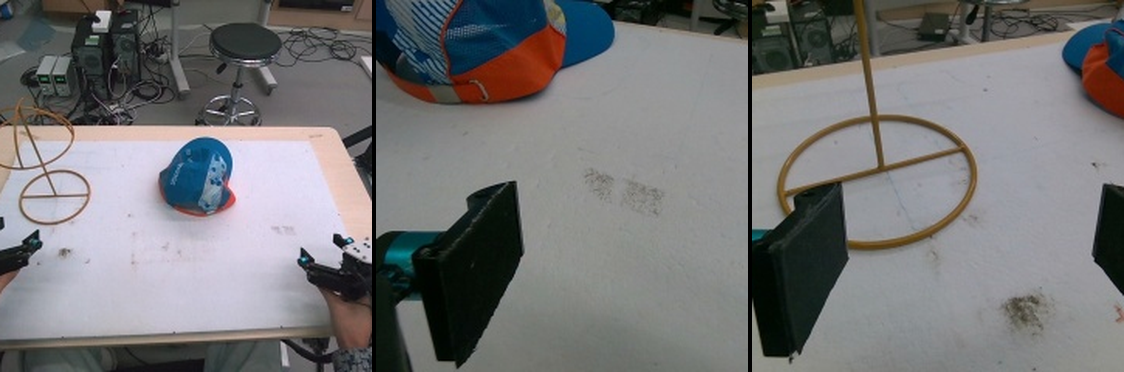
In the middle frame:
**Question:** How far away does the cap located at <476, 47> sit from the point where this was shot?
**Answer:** Roughly 253 mm

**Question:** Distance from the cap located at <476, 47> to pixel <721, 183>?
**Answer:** Roughly 194 mm

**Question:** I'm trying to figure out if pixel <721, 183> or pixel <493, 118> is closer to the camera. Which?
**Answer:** Pixel <721, 183>

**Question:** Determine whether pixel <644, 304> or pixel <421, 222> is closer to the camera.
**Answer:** Pixel <644, 304>

